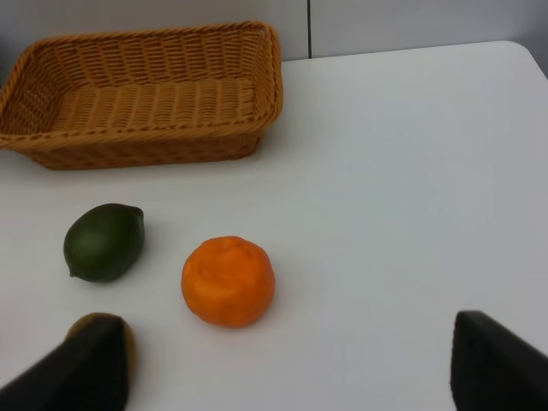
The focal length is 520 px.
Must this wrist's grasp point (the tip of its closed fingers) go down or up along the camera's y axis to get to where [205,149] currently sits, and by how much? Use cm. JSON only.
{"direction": "up", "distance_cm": 8.8}

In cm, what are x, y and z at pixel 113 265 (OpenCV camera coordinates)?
(-13.5, 4.9, 43.5)

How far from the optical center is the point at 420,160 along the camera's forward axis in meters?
0.55

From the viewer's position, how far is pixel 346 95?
2.073 ft

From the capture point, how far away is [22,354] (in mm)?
418

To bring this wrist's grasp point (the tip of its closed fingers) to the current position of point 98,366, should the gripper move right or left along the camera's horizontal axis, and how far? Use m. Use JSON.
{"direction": "left", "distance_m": 0.037}

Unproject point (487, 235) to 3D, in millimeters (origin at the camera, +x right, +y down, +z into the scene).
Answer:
(190, 27, 471)

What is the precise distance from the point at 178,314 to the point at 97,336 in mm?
340

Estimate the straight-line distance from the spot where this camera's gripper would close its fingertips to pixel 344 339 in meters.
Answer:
0.30

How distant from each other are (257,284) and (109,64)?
16.14 inches

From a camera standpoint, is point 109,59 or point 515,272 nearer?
point 515,272

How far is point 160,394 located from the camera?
389 millimetres

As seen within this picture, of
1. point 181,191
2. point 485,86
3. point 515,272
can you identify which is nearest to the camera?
point 515,272

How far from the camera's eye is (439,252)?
0.46 meters

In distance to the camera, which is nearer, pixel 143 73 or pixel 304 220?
pixel 304 220

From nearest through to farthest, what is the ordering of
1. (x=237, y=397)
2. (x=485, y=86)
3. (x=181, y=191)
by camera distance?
(x=237, y=397), (x=181, y=191), (x=485, y=86)

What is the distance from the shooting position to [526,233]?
1.544ft

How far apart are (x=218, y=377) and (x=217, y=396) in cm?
1.5

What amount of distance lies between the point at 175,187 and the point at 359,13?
0.32 metres

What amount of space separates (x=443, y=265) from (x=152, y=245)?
0.861 feet

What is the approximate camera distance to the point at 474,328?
0.11 metres

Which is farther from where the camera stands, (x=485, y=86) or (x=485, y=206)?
(x=485, y=86)

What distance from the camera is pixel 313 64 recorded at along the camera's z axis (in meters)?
0.68

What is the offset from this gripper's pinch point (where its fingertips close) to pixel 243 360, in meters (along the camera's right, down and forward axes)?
(-0.027, 0.089, 0.284)

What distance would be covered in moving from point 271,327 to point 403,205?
0.18 m

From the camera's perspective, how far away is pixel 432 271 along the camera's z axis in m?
0.45

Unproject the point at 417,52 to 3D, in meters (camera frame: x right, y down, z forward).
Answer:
(0.185, -0.201, 0.686)
